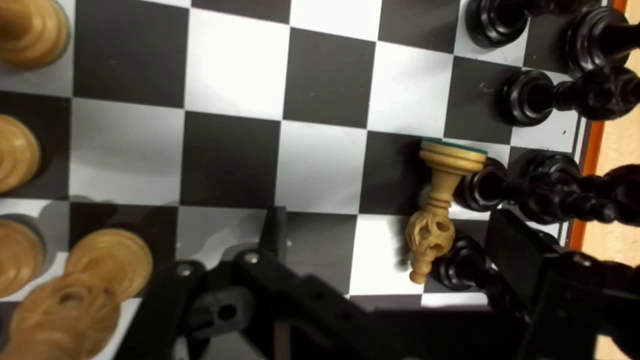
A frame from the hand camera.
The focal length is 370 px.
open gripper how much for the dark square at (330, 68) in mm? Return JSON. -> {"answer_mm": 38}
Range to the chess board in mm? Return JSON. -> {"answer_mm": 151}
